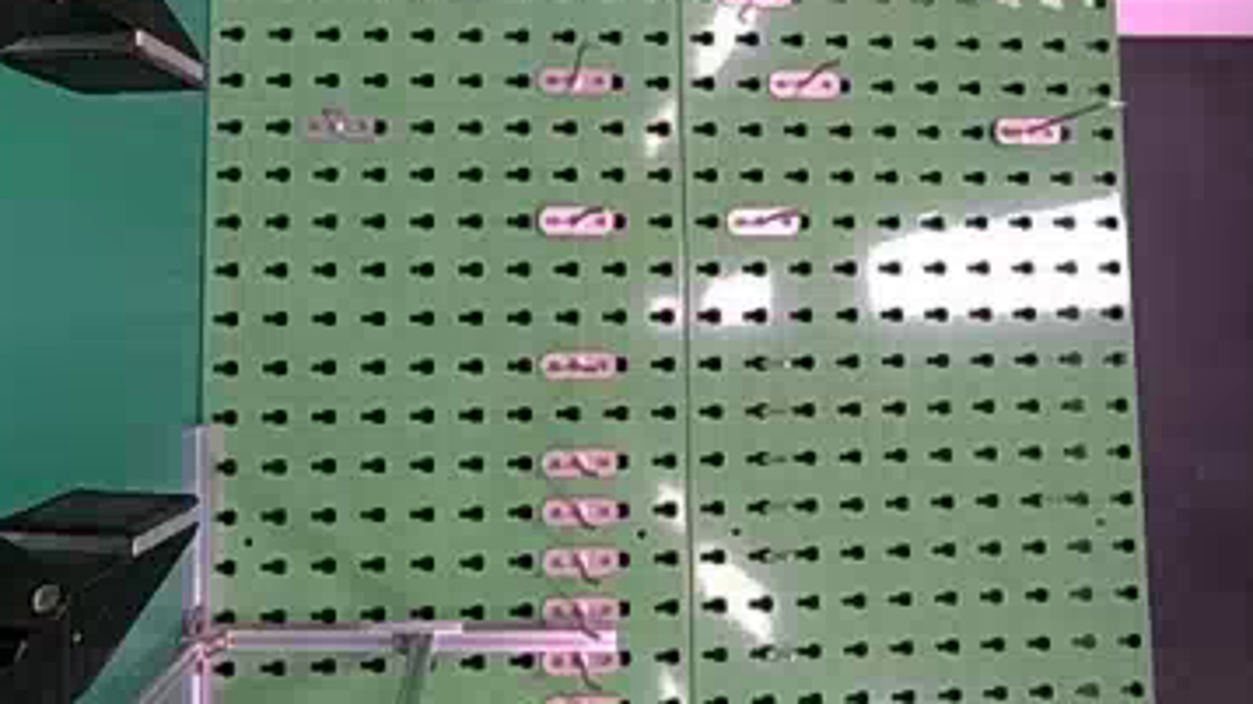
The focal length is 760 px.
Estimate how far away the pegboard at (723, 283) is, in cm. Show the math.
Real size ≈ 98.1 cm
Edges: (211, 283), (1125, 283)
Size in pixels = 1125 - 211 = 914 px
Depth = focal length · real size / size in pixels = 760 · 98.1 / 914 = 81.6 cm
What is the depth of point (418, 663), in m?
0.675
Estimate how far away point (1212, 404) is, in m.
0.895
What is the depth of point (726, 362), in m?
0.793
